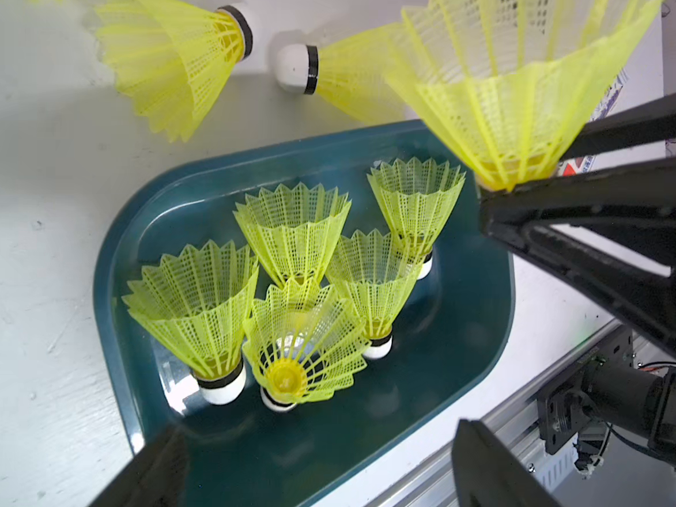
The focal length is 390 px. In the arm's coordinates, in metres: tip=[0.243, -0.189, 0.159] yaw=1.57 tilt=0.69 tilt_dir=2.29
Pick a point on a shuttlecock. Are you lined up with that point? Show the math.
Shuttlecock: pixel (176, 47)
Going straight down, the gripper lands at: (217, 335)
Error right in the image ≈ -0.016 m
Error up in the image ≈ 0.116 m
Image right, in the arm's axes = (cos(yaw), sin(yaw)) = (cos(1.57), sin(1.57)) = (0.001, 1.000)
Image up, in the arm's axes = (-sin(yaw), cos(yaw)) = (-1.000, 0.001)
Move = error right × image right + error up × image up = -0.016 × (0.001, 1.000) + 0.116 × (-1.000, 0.001) = (-0.116, -0.016) m
Target = tip + move = (0.243, -0.189) + (-0.116, -0.016) = (0.127, -0.205) m
Length of the move = √((-0.116)² + (-0.016)²) = 0.117 m
Lined up (within 0.02 m)? 0.117 ≥ 0.02, so no
